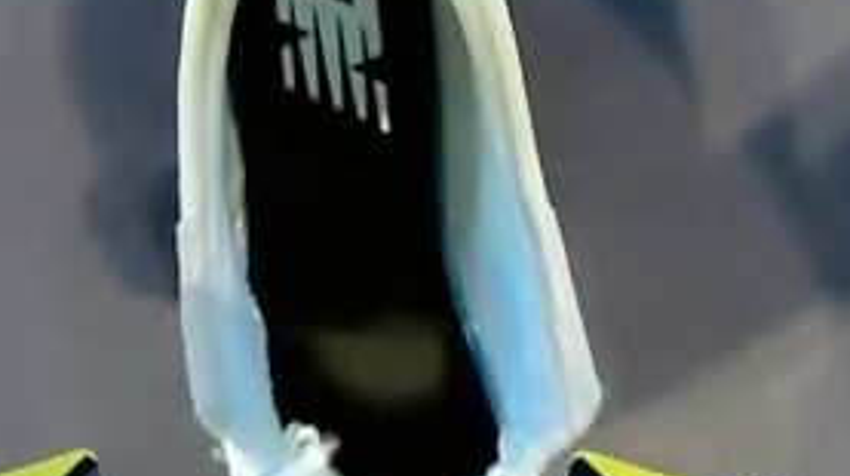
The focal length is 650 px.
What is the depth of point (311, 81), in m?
0.18
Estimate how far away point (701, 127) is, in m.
0.22
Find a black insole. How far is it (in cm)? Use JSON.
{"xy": [332, 62], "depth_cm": 17.8}
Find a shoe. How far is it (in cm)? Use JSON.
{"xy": [388, 139], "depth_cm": 18.2}
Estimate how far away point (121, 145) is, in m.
0.22
